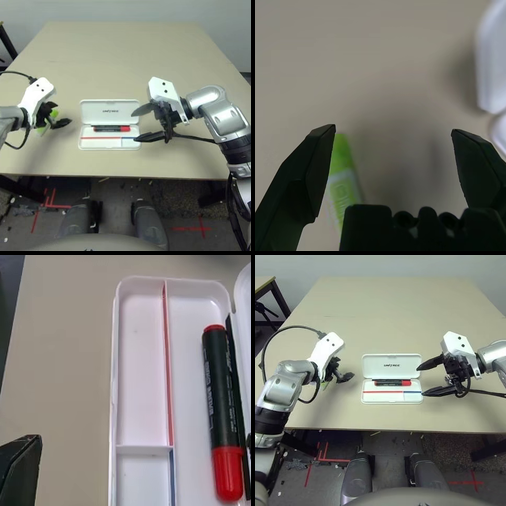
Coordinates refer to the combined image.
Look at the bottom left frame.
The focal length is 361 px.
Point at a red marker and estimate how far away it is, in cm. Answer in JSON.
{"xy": [218, 423], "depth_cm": 23.3}
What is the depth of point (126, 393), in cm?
24.6
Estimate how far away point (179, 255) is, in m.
0.299
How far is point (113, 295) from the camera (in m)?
0.280
